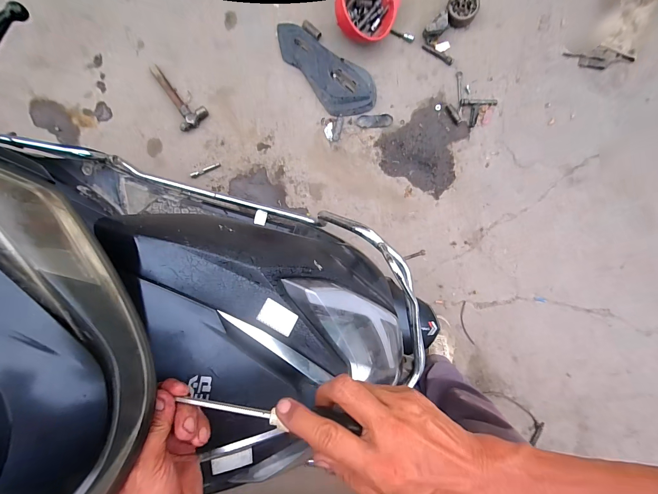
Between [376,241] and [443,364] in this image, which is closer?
[376,241]

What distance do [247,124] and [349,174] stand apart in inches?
17.02

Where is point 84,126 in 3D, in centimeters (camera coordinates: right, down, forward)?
(-99.3, -48.8, 125.9)

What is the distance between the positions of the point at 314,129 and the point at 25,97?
3.980 ft

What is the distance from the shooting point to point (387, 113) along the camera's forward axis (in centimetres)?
112.8

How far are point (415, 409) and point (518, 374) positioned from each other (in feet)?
3.73

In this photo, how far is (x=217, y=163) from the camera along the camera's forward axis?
3.989ft

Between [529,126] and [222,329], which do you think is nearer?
[222,329]

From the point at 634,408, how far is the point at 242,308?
149.8 cm

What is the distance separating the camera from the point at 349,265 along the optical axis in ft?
1.88

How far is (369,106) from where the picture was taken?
3.670ft

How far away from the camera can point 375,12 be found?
107.7cm

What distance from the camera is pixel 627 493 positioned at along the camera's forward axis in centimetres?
21.7

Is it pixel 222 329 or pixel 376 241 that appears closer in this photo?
pixel 222 329

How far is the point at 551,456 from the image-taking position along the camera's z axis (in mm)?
242

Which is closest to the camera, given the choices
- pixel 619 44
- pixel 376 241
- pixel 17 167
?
pixel 17 167

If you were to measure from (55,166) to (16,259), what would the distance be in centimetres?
78.0

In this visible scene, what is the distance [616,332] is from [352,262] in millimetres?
1086

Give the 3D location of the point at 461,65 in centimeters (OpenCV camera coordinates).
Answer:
(46.4, -63.8, 109.1)

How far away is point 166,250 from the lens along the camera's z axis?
13.71 inches

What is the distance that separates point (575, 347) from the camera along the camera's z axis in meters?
1.10

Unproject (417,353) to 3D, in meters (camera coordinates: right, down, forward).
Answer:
(0.169, 0.203, 0.591)

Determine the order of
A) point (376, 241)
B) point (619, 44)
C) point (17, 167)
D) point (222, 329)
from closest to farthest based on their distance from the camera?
1. point (17, 167)
2. point (222, 329)
3. point (376, 241)
4. point (619, 44)
